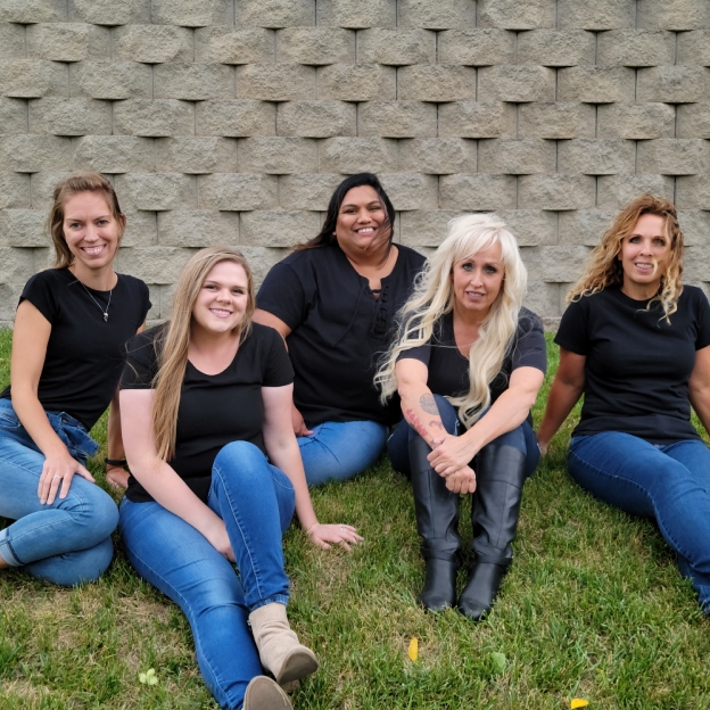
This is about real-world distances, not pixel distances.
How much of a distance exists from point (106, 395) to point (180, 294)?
2.45ft

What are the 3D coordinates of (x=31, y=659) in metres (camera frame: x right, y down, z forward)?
(-0.98, 0.92, 2.47)

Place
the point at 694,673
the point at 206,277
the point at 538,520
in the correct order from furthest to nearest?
the point at 538,520, the point at 206,277, the point at 694,673

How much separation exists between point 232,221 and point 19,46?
1952 mm

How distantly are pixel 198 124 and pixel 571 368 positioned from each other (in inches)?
143

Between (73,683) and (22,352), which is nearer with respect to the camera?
(73,683)

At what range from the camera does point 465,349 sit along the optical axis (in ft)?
10.7

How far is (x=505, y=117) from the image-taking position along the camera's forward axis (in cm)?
605

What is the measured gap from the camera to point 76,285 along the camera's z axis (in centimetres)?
327

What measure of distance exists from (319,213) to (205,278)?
346 cm

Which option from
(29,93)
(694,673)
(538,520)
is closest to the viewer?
(694,673)

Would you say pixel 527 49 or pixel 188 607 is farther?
pixel 527 49

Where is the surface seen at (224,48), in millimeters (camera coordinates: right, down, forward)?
(-943, -2220, 5906)

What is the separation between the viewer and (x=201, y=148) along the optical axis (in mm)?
6027

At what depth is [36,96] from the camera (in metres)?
5.93

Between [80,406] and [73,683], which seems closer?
[73,683]

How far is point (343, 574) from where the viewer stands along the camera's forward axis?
2.95 m

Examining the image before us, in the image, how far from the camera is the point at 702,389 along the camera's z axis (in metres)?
3.54

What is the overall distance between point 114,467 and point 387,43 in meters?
3.79

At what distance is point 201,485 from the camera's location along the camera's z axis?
2840mm

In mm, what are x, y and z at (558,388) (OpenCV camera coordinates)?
(917, 152, 3684)

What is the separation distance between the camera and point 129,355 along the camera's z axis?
2.79m

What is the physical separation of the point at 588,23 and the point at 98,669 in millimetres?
5435
